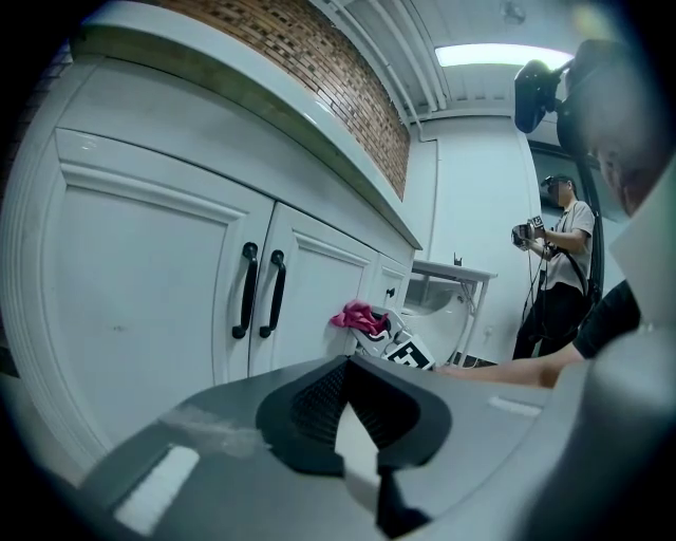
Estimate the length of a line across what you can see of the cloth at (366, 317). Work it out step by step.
Real size ~ 9.8 cm
Endpoints: (341, 311), (386, 323)
Apparent size = sqrt((386 - 341)**2 + (323 - 311)**2) = 47 px
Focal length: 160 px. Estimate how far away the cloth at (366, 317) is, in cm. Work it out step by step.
Distance from the camera = focal length * real size / apparent size = 160 * 9.8 / 47 = 33.4 cm
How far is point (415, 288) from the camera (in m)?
1.43
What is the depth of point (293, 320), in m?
0.25
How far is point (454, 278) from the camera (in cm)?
101.3
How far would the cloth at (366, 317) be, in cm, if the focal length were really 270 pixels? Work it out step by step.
Distance from the camera = focal length * real size / apparent size = 270 * 9.8 / 47 = 56.3 cm
